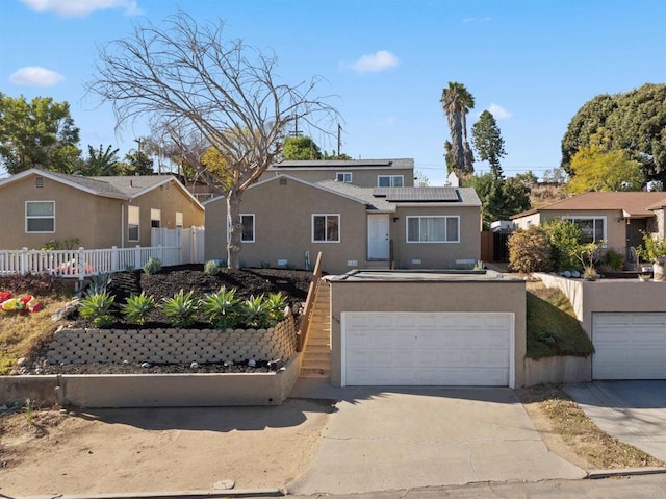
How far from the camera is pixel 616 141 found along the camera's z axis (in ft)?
148

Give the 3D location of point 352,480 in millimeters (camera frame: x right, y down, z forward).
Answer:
(284, 3410, 7488)

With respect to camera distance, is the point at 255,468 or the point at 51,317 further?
the point at 51,317

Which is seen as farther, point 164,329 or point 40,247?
point 40,247

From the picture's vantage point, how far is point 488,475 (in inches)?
300

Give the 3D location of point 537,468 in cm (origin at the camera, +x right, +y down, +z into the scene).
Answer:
(317, 339, 786)

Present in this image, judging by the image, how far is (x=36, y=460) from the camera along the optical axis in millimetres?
8312

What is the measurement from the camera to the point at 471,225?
22078mm

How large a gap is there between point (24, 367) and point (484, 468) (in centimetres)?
1018

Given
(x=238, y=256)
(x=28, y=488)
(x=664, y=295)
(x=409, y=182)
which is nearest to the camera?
(x=28, y=488)

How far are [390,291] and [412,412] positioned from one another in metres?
3.05

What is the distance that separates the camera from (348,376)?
12500 millimetres

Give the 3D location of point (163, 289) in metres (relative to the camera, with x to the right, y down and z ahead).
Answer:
(-5.05, 1.18, 15.16)

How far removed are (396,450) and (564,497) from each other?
265 cm

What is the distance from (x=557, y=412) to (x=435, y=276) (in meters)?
5.48

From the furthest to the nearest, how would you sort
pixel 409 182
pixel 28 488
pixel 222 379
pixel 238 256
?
1. pixel 409 182
2. pixel 238 256
3. pixel 222 379
4. pixel 28 488

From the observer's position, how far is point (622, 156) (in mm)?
39062

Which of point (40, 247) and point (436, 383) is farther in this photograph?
point (40, 247)

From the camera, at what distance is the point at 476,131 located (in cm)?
5547

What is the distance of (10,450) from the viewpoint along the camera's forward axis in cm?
870

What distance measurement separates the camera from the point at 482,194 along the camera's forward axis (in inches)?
1432

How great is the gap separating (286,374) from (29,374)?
18.7 feet

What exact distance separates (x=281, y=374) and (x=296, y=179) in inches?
435
